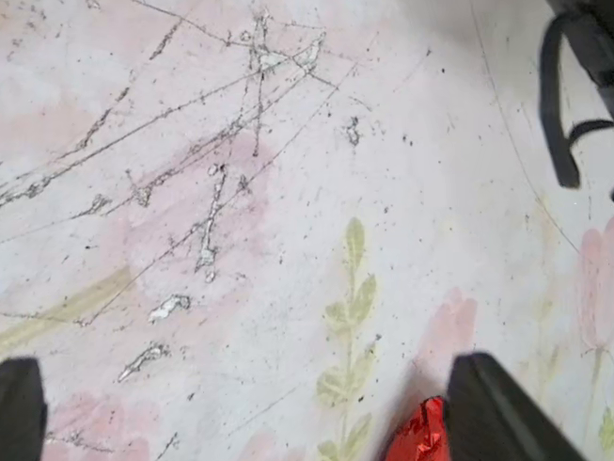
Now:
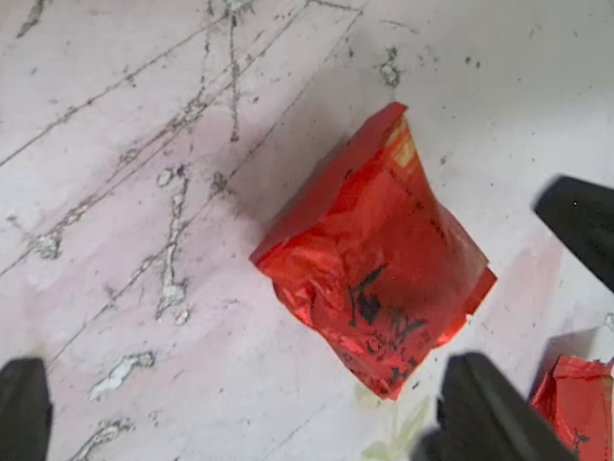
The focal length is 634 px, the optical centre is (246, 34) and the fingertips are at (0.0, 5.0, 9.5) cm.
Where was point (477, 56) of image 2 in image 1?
[410, 137]
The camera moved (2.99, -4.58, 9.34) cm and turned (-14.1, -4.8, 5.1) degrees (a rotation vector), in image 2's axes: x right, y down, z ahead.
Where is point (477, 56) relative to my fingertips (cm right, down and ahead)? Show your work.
Match in image 1: (410, 137)
Lens distortion: small, but non-square pixels can throw off triangulation
Estimated depth ≈ 22.1 cm
Right of the camera = (x − centre x) × depth ÷ focal length = (477 − 246) × 22.1 ÷ 634 = 8.1 cm
Down from the camera = (y − centre y) × depth ÷ focal length = (56 − 34) × 22.1 ÷ 634 = 0.8 cm
Offset = (right, down, depth) − fingertips = (8.1, 0.8, 22.1) − (0.0, 5.0, 9.5) = (8.1, -4.2, 12.6) cm
Would closing now pinch that exact spot? no
